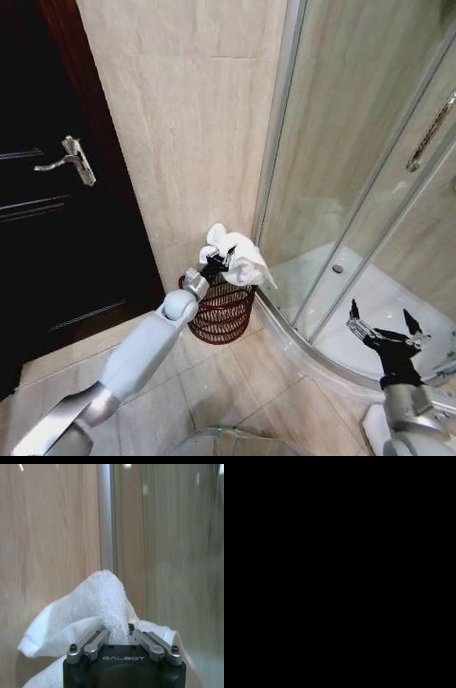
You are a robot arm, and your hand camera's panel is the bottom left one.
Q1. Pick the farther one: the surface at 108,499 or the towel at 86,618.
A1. I'd go with the surface at 108,499.

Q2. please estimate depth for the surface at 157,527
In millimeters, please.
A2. About 1112 mm from the camera.

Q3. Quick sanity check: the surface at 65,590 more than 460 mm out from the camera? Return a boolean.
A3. False

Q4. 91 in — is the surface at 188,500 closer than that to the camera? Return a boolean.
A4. True

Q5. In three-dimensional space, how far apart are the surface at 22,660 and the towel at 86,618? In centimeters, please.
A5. ~13.9 cm

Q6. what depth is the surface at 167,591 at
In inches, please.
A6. I'd estimate 46.1 in.

